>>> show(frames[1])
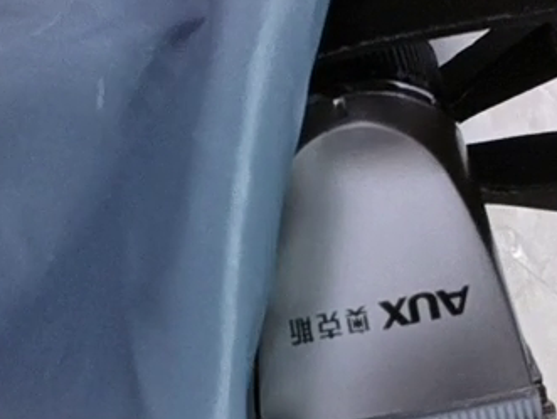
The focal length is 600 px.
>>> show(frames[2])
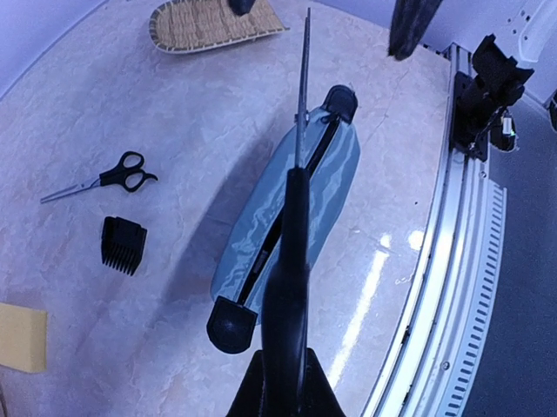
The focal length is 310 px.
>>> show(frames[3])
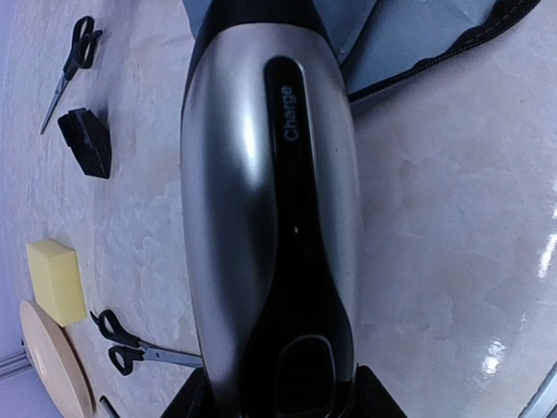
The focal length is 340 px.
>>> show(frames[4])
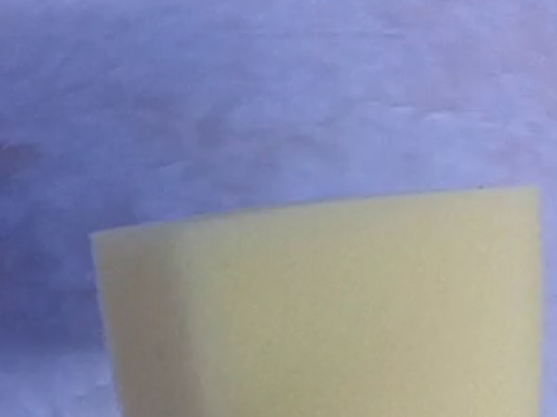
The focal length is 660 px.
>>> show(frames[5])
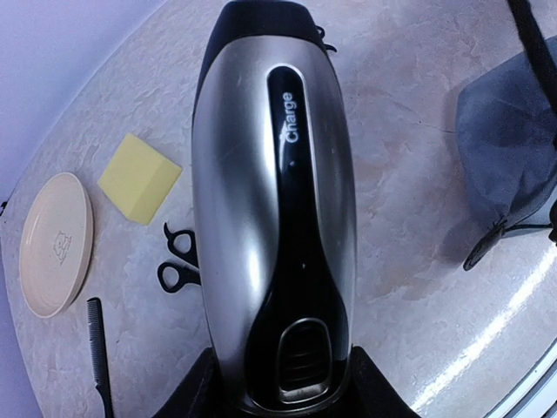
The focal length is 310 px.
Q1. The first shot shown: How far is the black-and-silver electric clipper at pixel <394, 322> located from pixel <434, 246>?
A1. 12 mm.

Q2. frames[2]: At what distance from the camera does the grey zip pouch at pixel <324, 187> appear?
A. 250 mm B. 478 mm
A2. A

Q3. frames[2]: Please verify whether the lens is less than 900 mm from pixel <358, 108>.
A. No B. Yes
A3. B

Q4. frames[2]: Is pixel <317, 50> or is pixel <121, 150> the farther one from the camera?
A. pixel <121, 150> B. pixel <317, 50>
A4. B

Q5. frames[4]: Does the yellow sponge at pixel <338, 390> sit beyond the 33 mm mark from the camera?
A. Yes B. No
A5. A

